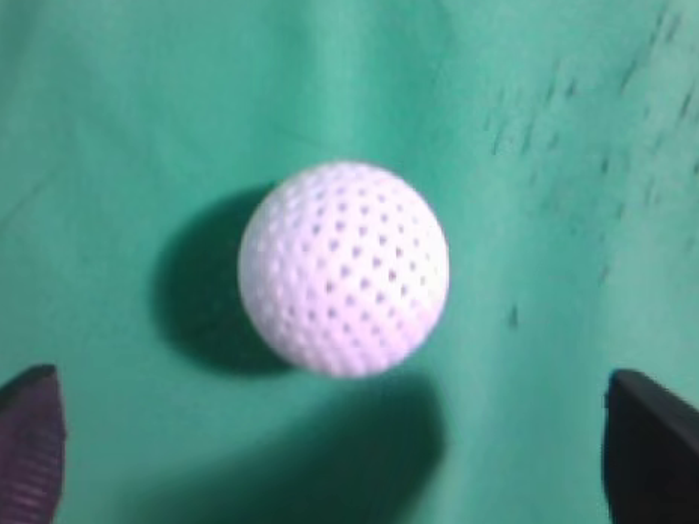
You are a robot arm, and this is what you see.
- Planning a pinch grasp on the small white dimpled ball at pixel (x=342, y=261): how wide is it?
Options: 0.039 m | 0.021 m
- 0.039 m
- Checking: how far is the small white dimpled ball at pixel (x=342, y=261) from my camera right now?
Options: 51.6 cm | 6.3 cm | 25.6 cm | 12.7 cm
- 12.7 cm
